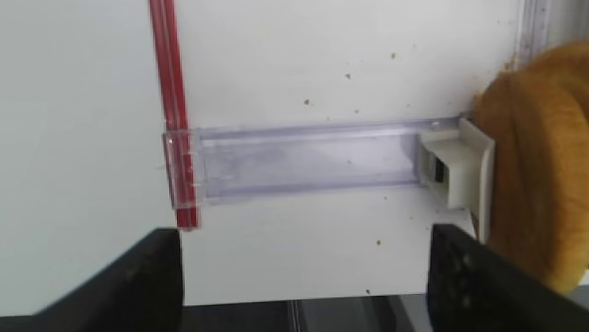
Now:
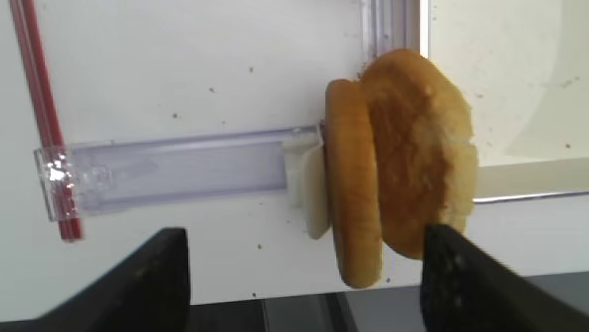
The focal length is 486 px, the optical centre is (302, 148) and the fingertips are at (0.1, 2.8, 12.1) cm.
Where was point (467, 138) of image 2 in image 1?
out of view
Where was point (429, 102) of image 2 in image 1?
out of view
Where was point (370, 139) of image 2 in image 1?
out of view
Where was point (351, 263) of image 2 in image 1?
[556, 276]
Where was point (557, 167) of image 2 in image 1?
out of view
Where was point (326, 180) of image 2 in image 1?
[496, 182]
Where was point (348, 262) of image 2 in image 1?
[552, 275]
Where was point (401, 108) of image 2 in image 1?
out of view
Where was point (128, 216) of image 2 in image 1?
[249, 207]
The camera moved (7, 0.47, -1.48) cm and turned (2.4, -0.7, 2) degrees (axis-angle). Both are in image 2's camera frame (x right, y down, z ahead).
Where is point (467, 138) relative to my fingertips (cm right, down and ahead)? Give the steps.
Match in image 1: out of view, so can't triangulate
Depth ≈ 17.0 cm
Right of the camera = (x − centre x) × depth / focal length = (467 − 302) × 17.0 / 486 = 5.8 cm
Down from the camera = (y − centre y) × depth / focal length = (138 − 148) × 17.0 / 486 = -0.3 cm
Offset = (right, down, depth) − fingertips = (5.8, -0.3, 17.0) − (0.1, 2.8, 12.1) = (5.7, -3.1, 4.9) cm
Would the fingertips close on that exact spot? no
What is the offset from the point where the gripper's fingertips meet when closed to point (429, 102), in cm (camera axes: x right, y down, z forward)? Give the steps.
Match in image 1: out of view, so can't triangulate
Depth ≈ 17.7 cm
Right of the camera = (x − centre x) × depth / focal length = (429 − 302) × 17.7 / 486 = 4.6 cm
Down from the camera = (y − centre y) × depth / focal length = (102 − 148) × 17.7 / 486 = -1.7 cm
Offset = (right, down, depth) − fingertips = (4.6, -1.7, 17.7) − (0.1, 2.8, 12.1) = (4.5, -4.5, 5.6) cm
Would the fingertips close on that exact spot? no
